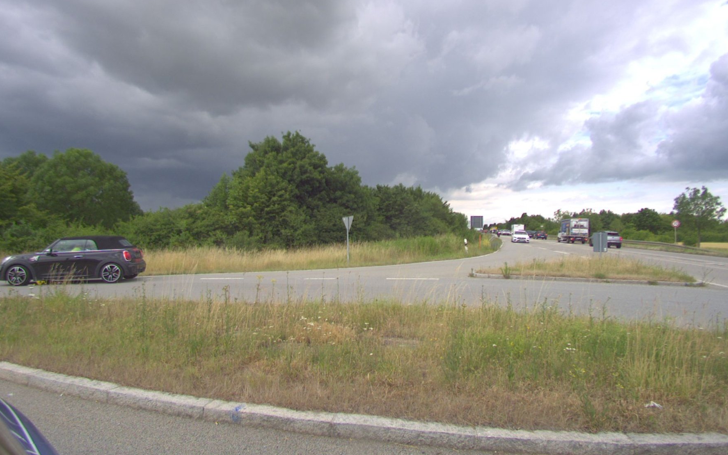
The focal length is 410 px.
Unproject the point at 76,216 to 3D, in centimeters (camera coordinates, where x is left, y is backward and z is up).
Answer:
(2092, -2881, 82)

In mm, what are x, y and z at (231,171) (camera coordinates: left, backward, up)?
(11443, -34726, 4706)

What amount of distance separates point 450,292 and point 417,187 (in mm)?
46271

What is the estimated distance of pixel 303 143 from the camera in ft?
115

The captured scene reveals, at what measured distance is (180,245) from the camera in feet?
86.8

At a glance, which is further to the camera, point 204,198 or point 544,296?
point 204,198

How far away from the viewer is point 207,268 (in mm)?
17581

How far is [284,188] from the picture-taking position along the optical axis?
101 ft

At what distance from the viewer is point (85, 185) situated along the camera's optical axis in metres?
28.7

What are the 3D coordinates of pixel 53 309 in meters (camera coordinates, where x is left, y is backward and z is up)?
(4.88, -6.25, -1.25)

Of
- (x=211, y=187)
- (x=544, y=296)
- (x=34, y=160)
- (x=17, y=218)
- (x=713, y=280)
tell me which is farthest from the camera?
(x=34, y=160)

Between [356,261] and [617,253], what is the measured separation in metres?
11.2

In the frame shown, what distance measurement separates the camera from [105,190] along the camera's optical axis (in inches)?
1155

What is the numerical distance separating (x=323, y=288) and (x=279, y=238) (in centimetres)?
2050

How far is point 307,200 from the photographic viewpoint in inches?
1293

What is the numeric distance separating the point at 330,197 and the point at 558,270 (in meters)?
23.5

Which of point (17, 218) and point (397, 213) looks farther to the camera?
point (397, 213)

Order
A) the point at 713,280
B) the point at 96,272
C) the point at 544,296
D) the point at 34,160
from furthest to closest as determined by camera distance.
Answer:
the point at 34,160 → the point at 713,280 → the point at 96,272 → the point at 544,296

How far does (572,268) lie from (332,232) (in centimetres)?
2092

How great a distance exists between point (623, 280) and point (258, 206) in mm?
23389

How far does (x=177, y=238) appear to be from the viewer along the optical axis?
26282 millimetres

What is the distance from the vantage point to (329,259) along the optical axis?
68.4 ft

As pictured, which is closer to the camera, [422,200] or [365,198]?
[365,198]
